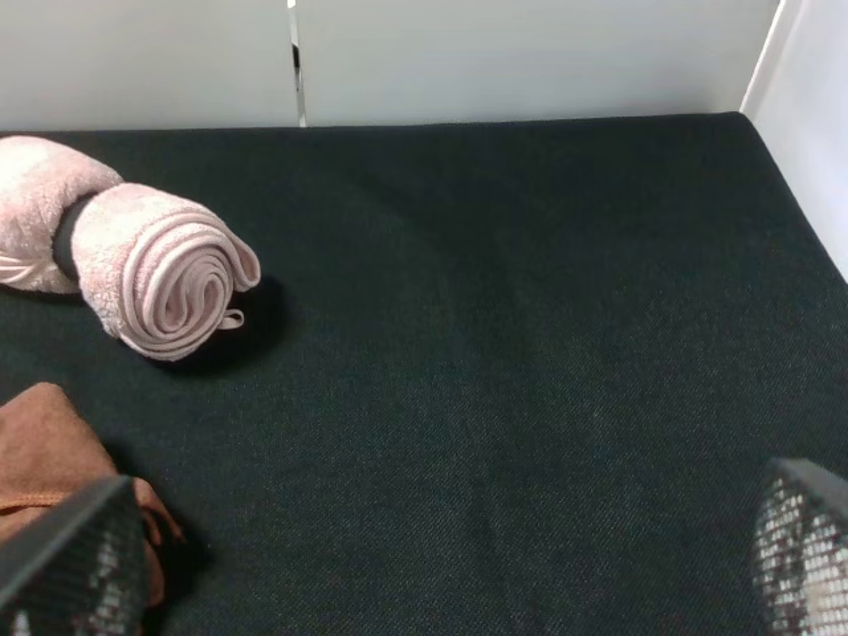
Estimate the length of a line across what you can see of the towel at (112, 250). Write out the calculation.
Physical size ≈ 7.8 cm
Opposite edges: (90, 304), (141, 185)
Size in the image = √((141 - 90)² + (304 - 185)²) = 129 px
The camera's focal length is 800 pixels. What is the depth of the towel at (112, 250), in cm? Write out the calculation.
Depth = focal length × physical size / size in the image = 800 × 7.8 / 129 = 48.4 cm
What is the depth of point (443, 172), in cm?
62.7
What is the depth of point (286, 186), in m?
0.607
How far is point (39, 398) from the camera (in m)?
0.400
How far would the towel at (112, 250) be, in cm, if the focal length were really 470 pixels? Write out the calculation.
Depth = focal length × physical size / size in the image = 470 × 7.8 / 129 = 28.4 cm
